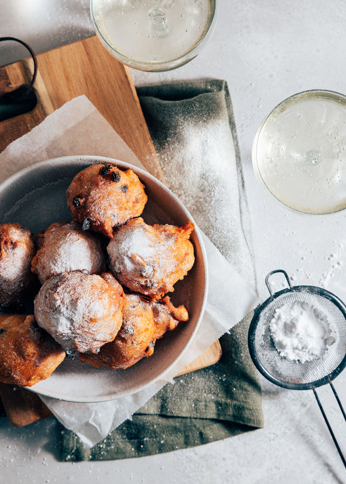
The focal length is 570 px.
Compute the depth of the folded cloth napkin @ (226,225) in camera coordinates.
53.3 centimeters
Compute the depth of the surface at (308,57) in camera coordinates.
55.2 centimeters
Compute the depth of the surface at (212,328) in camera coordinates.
50.6 centimeters
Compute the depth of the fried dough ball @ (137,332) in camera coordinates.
42.4 centimeters
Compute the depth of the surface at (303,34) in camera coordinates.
55.3 centimeters
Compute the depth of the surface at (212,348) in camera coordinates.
51.2 centimeters
